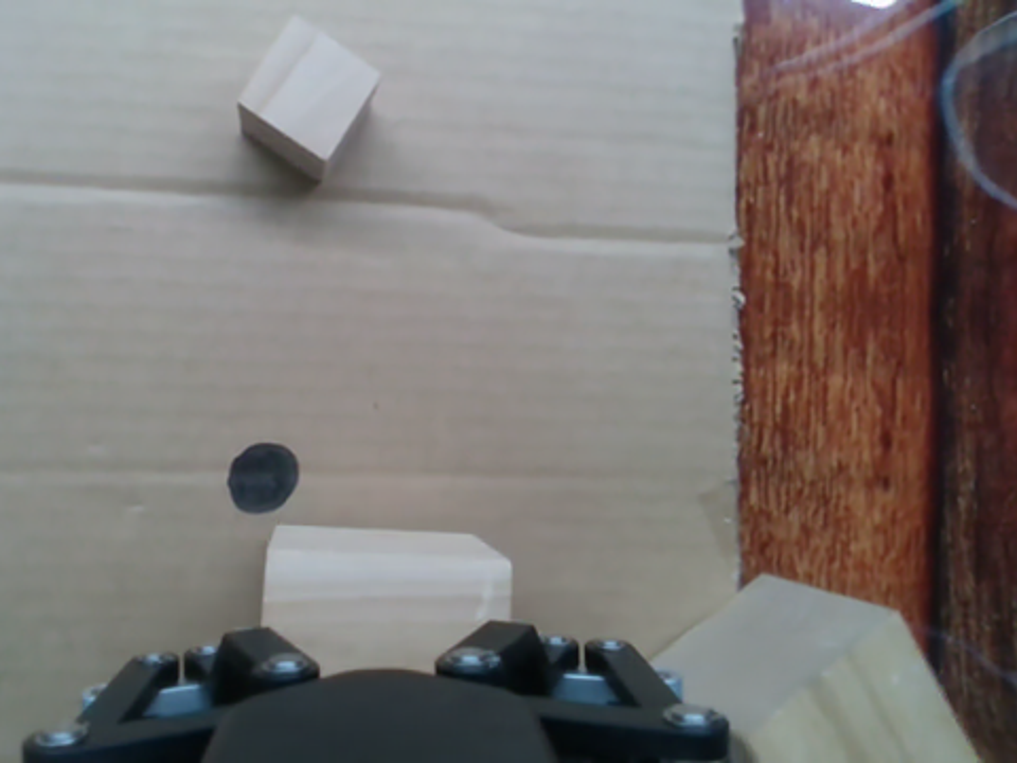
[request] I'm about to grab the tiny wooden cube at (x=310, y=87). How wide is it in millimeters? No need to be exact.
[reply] 31
